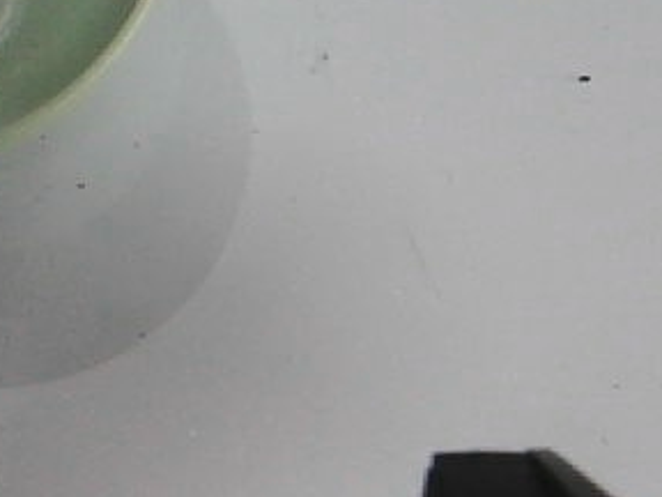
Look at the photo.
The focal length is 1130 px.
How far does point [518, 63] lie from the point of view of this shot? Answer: approximately 32.5 cm
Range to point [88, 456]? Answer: approximately 29.0 cm
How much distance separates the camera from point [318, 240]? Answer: approximately 30.9 cm
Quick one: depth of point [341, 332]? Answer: approximately 30.5 cm
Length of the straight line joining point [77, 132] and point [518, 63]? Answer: approximately 12.4 cm
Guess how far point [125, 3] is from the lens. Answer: approximately 27.6 cm
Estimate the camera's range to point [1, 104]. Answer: approximately 29.2 cm
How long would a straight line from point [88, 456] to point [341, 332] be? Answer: approximately 7.4 cm
